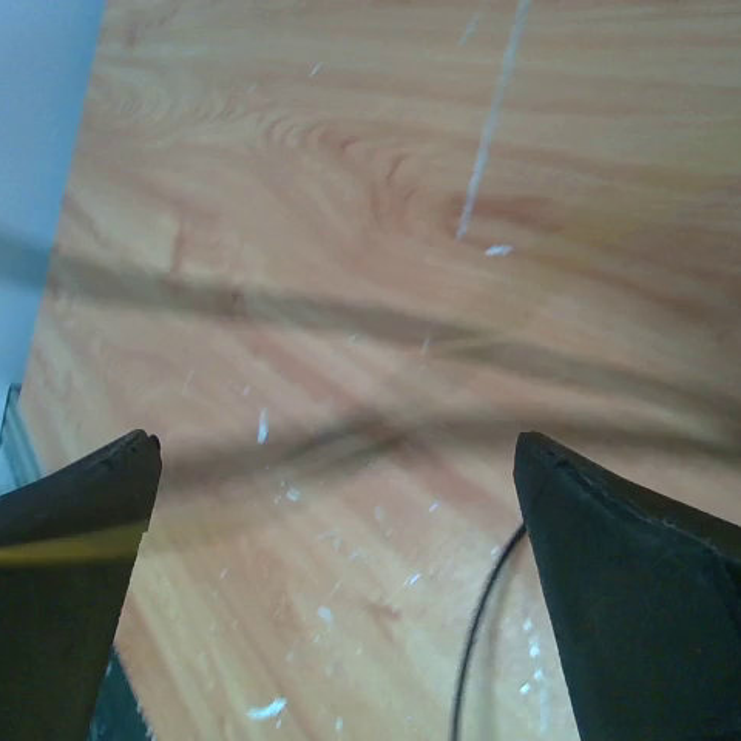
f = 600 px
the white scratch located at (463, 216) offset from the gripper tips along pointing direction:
4.4 in
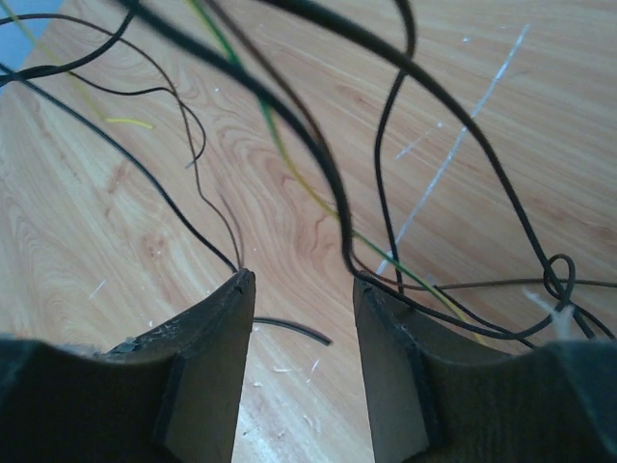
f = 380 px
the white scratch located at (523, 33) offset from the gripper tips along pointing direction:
4.9 in
